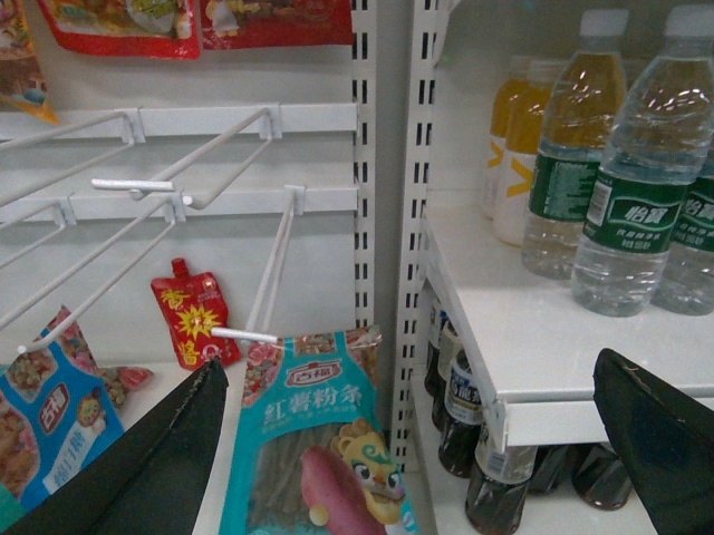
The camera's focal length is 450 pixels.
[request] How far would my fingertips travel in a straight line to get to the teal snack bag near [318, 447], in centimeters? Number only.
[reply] 42.2
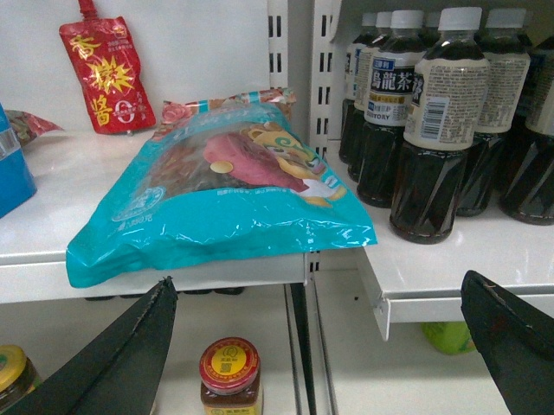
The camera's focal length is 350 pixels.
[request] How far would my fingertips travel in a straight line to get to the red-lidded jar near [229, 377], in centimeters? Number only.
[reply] 34.6
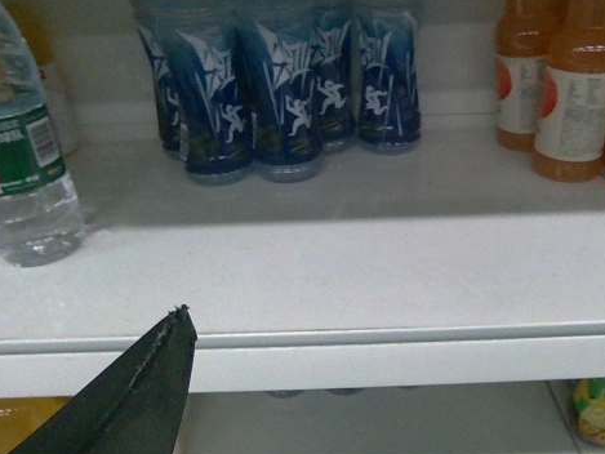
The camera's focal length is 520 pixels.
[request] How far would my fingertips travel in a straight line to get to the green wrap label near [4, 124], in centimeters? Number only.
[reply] 34.3
